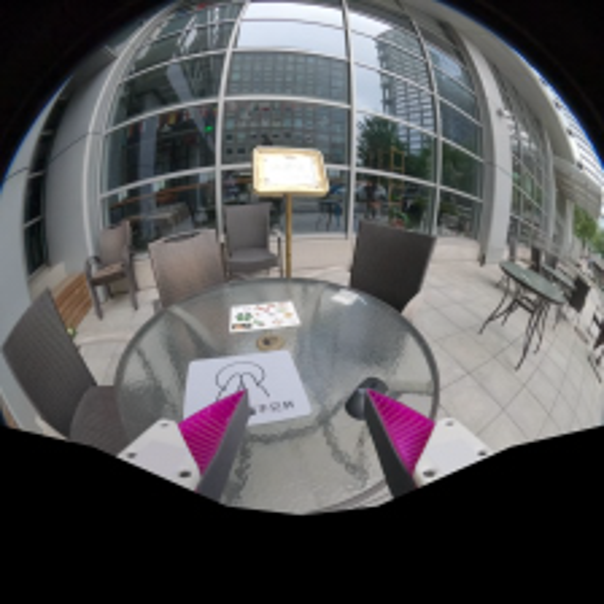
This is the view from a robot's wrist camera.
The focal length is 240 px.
Camera-to-spot at x=419, y=119 range (m)? A rough figure will do. Answer in a sentence.
=> The depth at the spot at x=419, y=119 is 2.7 meters.
What is the distance between the camera and the spot at x=316, y=324 (m)? A rough figure will do. Answer in a sentence.
=> The z-distance from the camera to the spot at x=316, y=324 is 0.7 meters.
the depth at the spot at x=408, y=427 (m)? A rough figure will do. Answer in a sentence.
=> The distance from the camera to the spot at x=408, y=427 is 0.1 meters.
How do the spot at x=459, y=324 and the spot at x=206, y=478 compare, which is closer to the camera? Answer in a sentence.
=> In the depth comparison of the spot at x=459, y=324 and the spot at x=206, y=478, the closer one is the spot at x=206, y=478.
How much distance separates the camera from the spot at x=457, y=297 (m)? A rough figure will do. Answer in a sentence.
=> The camera sees the spot at x=457, y=297 at a depth of 2.6 meters.
Please verify whether the lens is less than 1.2 meters from the spot at x=457, y=324. (Y/N)
=> N.
